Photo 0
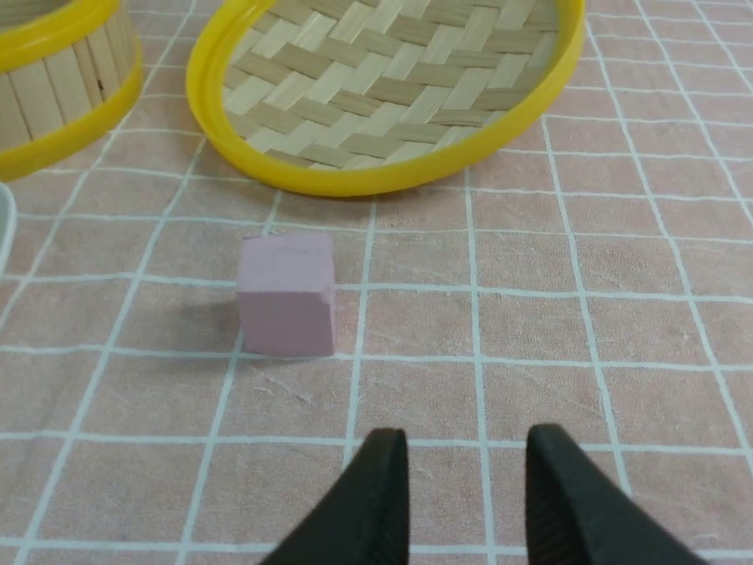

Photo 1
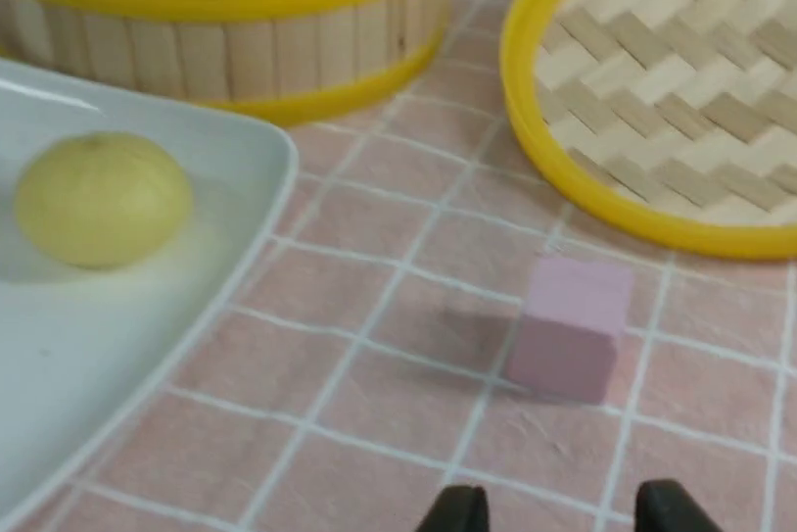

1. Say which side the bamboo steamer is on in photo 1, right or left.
left
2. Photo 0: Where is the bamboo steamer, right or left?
left
